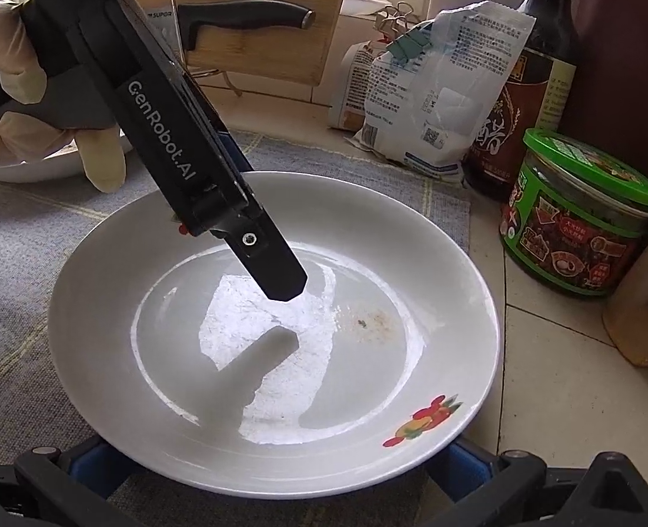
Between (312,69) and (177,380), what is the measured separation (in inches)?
11.63

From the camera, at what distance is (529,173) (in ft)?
0.833

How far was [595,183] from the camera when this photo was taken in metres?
0.211

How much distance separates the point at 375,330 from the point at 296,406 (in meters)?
0.047

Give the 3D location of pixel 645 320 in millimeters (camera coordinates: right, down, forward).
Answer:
(193, 25, 207)

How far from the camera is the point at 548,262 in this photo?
250mm

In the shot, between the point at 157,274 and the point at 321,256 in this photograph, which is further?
the point at 321,256

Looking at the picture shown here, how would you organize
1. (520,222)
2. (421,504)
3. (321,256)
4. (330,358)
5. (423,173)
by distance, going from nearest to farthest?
(421,504), (330,358), (321,256), (520,222), (423,173)

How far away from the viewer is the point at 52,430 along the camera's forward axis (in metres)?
0.133

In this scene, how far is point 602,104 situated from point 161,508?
0.374 meters

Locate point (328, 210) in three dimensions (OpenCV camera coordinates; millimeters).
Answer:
(3, -26, 215)

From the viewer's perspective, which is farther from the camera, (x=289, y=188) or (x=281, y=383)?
(x=289, y=188)

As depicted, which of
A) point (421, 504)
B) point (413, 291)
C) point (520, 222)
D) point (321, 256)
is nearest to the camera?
point (421, 504)

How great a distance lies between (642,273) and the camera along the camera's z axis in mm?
214

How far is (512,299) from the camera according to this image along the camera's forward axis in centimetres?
24.0

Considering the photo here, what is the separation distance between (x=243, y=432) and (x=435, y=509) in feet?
0.245

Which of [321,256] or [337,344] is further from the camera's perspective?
[321,256]

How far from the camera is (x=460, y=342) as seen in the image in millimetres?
152

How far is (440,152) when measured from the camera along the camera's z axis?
1.049 feet

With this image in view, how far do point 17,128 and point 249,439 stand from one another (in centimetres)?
15.1

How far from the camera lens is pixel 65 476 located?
66 mm

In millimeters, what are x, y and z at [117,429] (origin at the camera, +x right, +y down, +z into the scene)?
(-57, 45, 106)

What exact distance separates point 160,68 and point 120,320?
0.097 m
